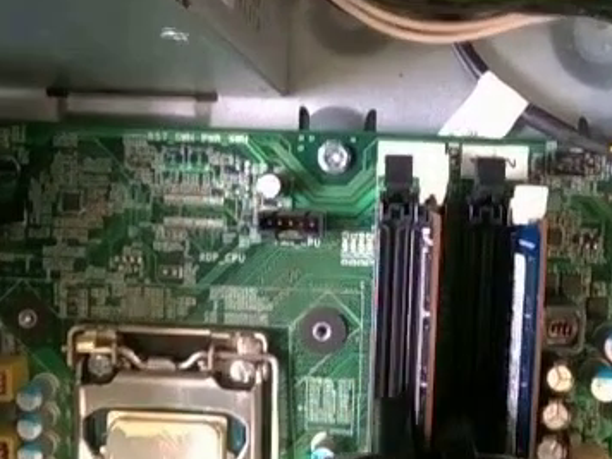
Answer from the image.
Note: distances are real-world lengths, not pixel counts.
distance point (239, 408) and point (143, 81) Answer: about 82 mm
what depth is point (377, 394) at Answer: about 152 mm
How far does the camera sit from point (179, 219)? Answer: about 173 mm
